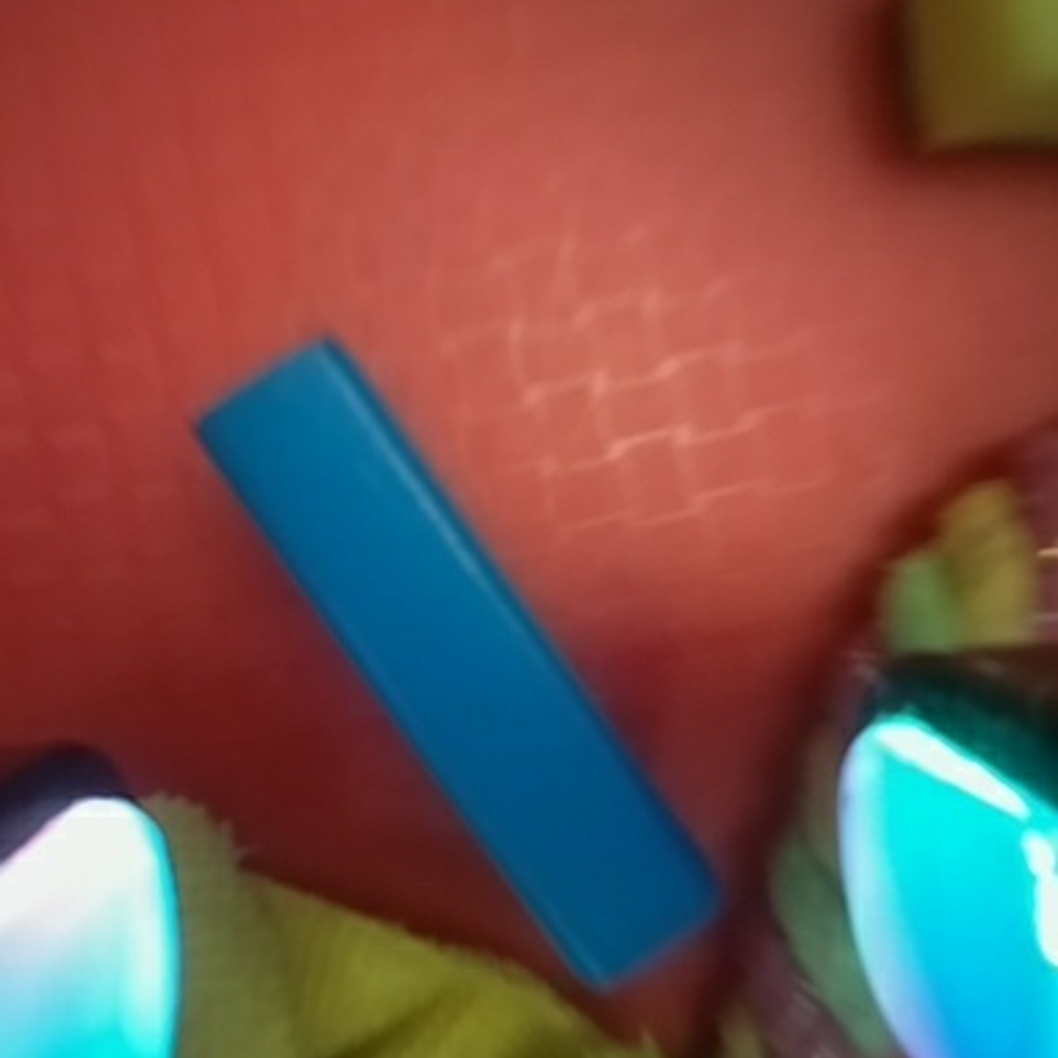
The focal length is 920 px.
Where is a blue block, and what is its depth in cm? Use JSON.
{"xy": [311, 450], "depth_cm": 9.5}
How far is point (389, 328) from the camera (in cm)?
10.6
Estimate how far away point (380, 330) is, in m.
0.106
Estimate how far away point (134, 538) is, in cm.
10.4
